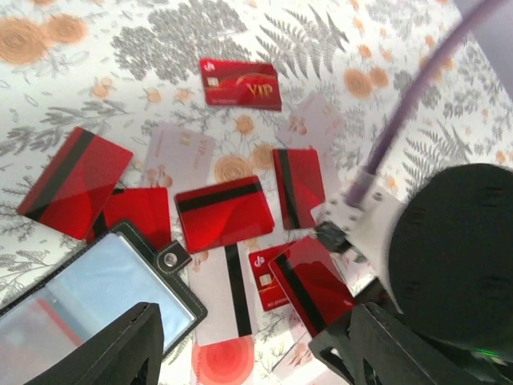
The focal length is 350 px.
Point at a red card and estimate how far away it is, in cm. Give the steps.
Position in the image: (64, 201)
Endpoints: (49, 226), (101, 138)
Size in pixels = √((101 - 49)² + (226 - 138)²) = 102 px
True size ≈ 8.4 cm
Depth = focal length · true size / size in pixels = 350 · 8.4 / 102 = 28.8 cm
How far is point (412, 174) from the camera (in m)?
0.431
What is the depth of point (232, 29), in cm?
39.2
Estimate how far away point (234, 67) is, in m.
0.375
